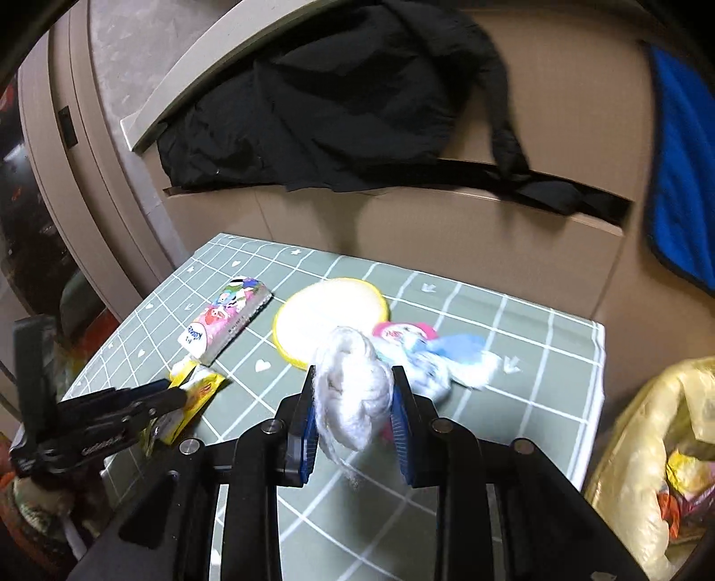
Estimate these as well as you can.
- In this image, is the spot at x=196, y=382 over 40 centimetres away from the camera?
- No
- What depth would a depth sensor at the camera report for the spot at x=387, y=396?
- About 11.2 centimetres
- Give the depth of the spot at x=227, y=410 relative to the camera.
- About 21.0 centimetres
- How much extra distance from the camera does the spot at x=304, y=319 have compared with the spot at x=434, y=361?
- About 8.4 centimetres
